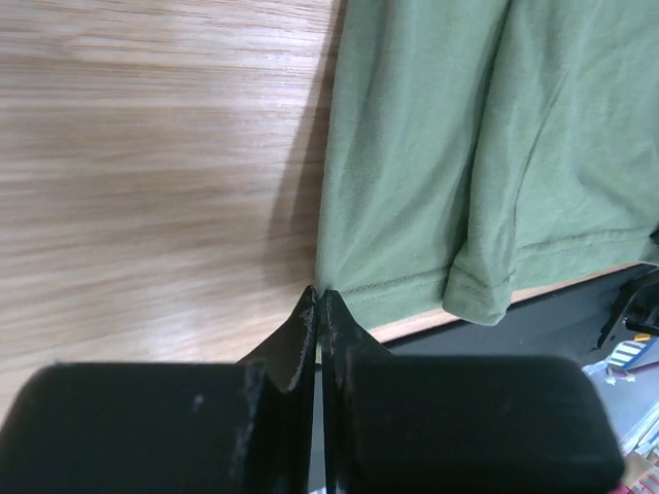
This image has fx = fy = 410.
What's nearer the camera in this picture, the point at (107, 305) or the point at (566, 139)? point at (107, 305)
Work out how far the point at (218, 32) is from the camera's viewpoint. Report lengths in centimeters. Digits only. 10.4
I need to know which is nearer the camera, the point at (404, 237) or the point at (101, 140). point at (101, 140)
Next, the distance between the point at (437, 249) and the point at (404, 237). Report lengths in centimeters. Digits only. 2.6
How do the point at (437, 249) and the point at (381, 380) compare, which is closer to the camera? point at (381, 380)
